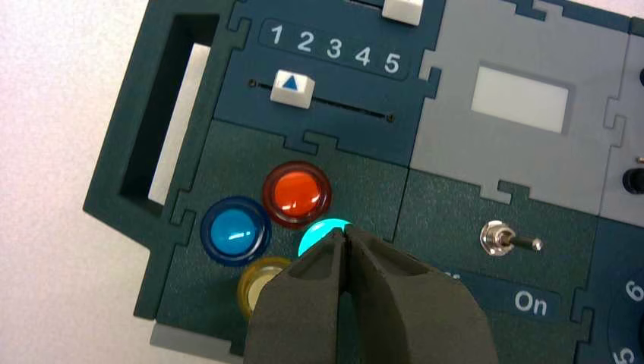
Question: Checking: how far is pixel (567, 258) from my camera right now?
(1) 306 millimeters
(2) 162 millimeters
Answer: 2

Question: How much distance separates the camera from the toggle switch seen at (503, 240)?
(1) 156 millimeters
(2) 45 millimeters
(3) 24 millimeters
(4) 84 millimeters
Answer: 1

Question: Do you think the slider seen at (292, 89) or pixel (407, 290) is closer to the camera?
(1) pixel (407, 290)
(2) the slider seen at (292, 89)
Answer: 1

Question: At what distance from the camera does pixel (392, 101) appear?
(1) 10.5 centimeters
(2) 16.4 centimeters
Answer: 2

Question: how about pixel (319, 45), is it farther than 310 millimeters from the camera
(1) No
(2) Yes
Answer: 1

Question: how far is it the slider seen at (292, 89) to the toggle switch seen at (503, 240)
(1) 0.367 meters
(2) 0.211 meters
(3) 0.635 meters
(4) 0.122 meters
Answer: 4

